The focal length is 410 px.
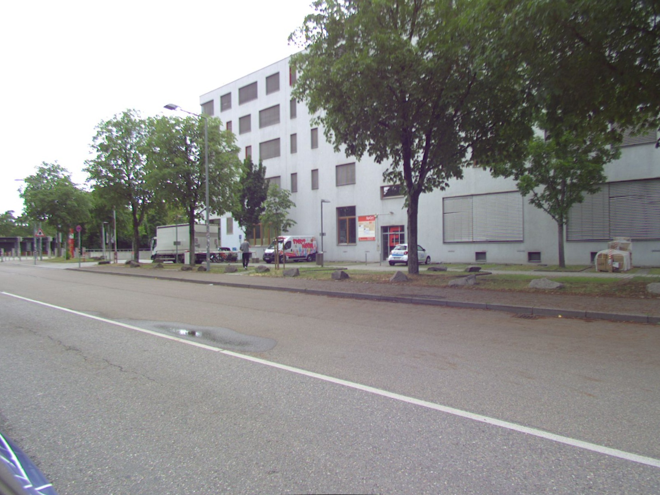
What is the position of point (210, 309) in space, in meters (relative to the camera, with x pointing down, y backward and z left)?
(1.52, -10.33, 2.98)

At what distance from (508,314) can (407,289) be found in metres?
4.21

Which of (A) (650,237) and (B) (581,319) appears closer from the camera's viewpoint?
(B) (581,319)

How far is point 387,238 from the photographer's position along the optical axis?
1511 inches

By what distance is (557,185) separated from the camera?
23256 mm

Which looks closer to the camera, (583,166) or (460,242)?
(583,166)

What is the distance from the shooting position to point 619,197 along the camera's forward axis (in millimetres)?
24077

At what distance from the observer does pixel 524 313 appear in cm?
892

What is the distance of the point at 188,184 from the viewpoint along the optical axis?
82.3ft

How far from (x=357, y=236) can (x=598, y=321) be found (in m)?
29.2

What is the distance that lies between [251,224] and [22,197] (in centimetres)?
2647

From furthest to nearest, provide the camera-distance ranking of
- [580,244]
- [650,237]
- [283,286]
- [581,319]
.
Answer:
[580,244] > [650,237] > [283,286] > [581,319]

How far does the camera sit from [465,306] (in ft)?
32.2

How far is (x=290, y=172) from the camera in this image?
42.2 meters

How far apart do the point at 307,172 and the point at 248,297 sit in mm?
29205

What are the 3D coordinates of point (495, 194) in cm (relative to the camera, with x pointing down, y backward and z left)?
(-366, -2876, -1165)

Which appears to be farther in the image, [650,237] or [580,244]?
[580,244]

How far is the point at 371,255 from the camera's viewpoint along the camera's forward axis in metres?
35.6

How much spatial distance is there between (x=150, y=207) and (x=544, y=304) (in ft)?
92.9

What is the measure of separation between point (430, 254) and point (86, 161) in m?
25.7

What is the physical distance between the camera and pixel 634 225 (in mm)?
23560

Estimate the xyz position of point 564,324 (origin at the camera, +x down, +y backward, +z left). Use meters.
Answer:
(1.38, -7.60, -4.38)

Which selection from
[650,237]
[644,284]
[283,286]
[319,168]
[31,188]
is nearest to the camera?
[644,284]
